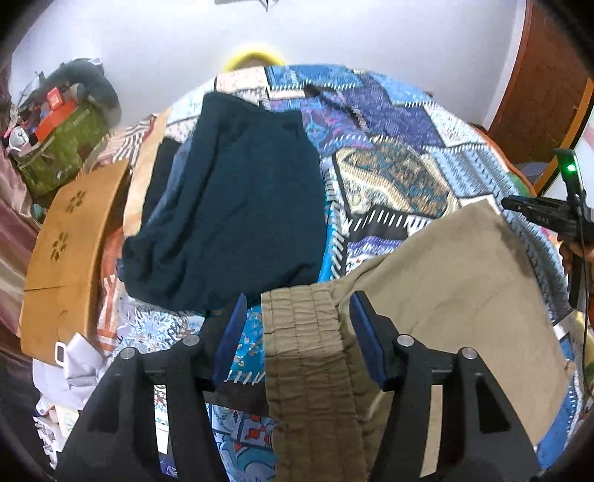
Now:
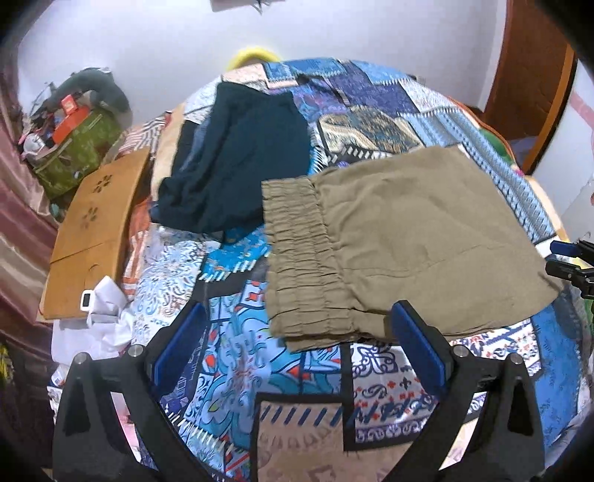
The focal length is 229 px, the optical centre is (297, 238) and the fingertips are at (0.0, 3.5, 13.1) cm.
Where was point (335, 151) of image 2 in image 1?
[359, 213]
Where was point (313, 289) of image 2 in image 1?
out of view
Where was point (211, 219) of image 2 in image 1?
[190, 297]
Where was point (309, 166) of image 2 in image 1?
[326, 240]
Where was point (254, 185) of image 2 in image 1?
[248, 255]
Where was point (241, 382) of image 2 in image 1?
out of view
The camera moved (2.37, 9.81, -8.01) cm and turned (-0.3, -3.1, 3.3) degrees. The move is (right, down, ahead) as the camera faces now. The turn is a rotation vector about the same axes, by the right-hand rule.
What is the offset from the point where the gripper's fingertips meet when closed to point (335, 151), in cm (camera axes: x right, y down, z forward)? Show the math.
Same point in image 1: (359, 213)
Lens distortion: too large to triangulate
Estimated depth ≈ 32.5 cm
Right of the camera ≈ 5.8 cm
Down from the camera ≈ -13.2 cm
Offset = (right, down, depth) - fingertips = (5.8, -13.2, 32.5) - (0.0, 3.5, 13.1) = (5.8, -16.7, 19.4) cm
If I closed now, would that point be between the fingertips? no
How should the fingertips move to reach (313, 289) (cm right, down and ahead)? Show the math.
Same point in image 1: out of view, so can't triangulate
Estimated depth ≈ 14.4 cm
Right of the camera = (x - centre x) × depth / focal length = (313 - 297) × 14.4 / 229 = 1.0 cm
Down from the camera = (y - centre y) × depth / focal length = (289 - 238) × 14.4 / 229 = 3.2 cm
Offset = (right, down, depth) - fingertips = (1.0, 3.2, 14.4) - (0.0, 3.5, 13.1) = (1.0, -0.3, 1.3) cm
If I closed now, would that point be between the fingertips? maybe
